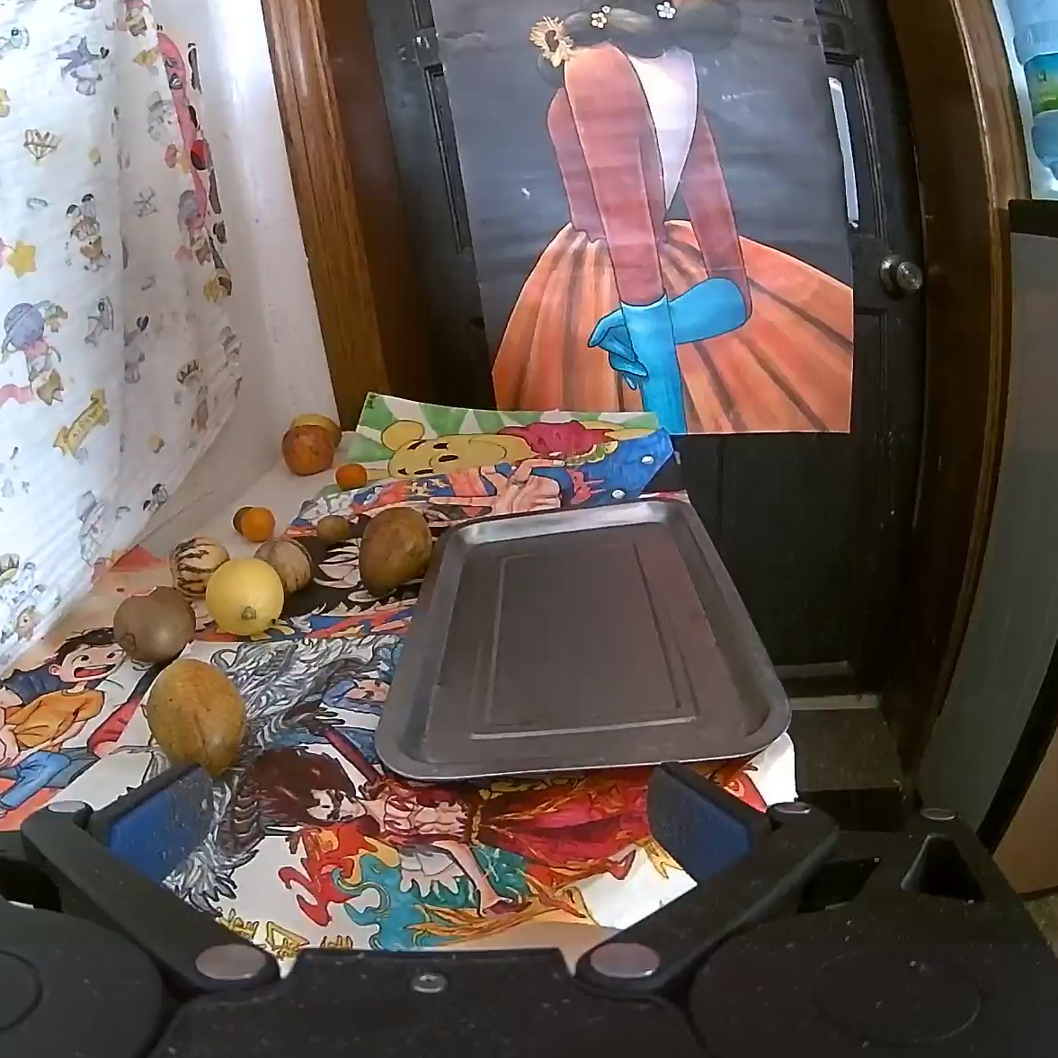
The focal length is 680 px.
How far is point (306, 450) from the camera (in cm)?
76.8
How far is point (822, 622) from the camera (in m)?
1.107
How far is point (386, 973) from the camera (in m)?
0.055
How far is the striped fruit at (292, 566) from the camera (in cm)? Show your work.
True size: about 4.4 cm
Opposite edges: (271, 540), (307, 586)
Apparent size = sqrt((307 - 271)^2 + (586 - 540)^2) = 58 px
Distance from the camera = focal length * true size / apparent size = 680 * 4.4 / 58 = 51.6 cm
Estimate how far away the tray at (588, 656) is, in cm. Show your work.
True size: about 20.7 cm
Opposite edges: (399, 653), (752, 623)
Apparent size = sqrt((752 - 399)^2 + (653 - 623)^2) = 354 px
Distance from the camera = focal length * true size / apparent size = 680 * 20.7 / 354 = 39.8 cm
